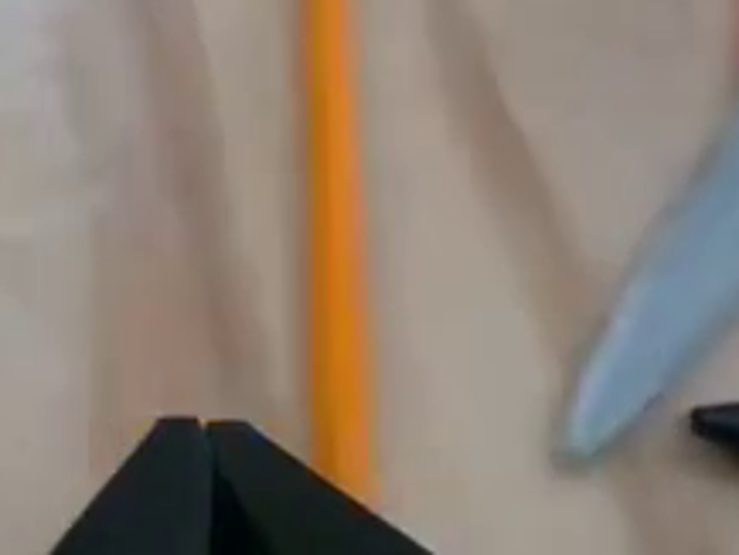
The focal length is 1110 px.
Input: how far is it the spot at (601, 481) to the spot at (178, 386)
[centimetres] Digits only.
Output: 5.2
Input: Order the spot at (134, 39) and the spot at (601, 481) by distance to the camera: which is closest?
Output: spot at (601, 481)
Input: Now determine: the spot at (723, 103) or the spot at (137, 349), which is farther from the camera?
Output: spot at (723, 103)
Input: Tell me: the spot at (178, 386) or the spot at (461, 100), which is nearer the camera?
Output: spot at (178, 386)
